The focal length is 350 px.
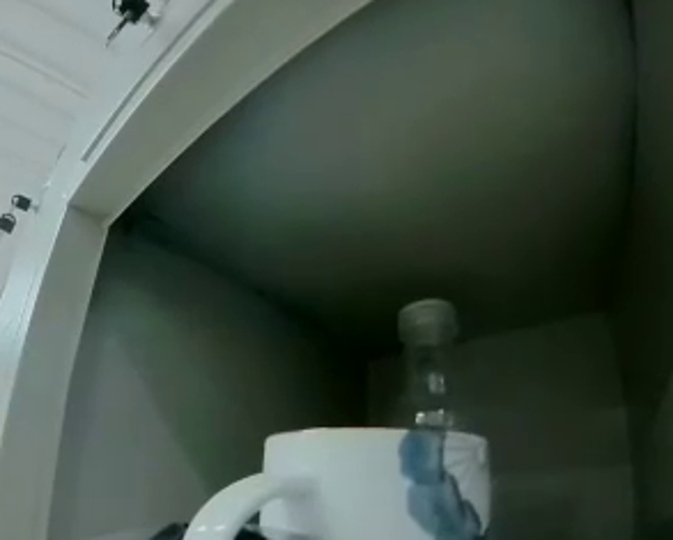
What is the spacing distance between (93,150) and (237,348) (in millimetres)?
174

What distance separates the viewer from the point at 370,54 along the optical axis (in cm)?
12.8

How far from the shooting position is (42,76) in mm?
1256

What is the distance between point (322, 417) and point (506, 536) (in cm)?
23.1

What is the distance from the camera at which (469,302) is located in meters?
0.334

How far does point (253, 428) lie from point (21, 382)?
0.182 m

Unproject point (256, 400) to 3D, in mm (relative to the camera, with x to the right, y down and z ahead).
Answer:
(-60, 104, 259)

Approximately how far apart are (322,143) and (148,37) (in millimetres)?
155

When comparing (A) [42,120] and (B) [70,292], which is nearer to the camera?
(B) [70,292]

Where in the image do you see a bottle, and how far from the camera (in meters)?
[426, 355], 0.244 meters

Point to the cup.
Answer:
(398, 492)

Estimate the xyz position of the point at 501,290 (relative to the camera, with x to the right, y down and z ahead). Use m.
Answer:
(0.147, 0.014, 0.318)

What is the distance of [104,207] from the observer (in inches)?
6.00

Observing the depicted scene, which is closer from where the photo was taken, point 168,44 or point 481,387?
point 168,44

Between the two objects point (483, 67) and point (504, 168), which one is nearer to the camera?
point (483, 67)

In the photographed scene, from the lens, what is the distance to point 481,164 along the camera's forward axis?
18.9cm

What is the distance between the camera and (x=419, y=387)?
0.780 feet

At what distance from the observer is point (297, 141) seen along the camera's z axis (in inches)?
6.58

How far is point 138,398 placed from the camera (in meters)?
0.164
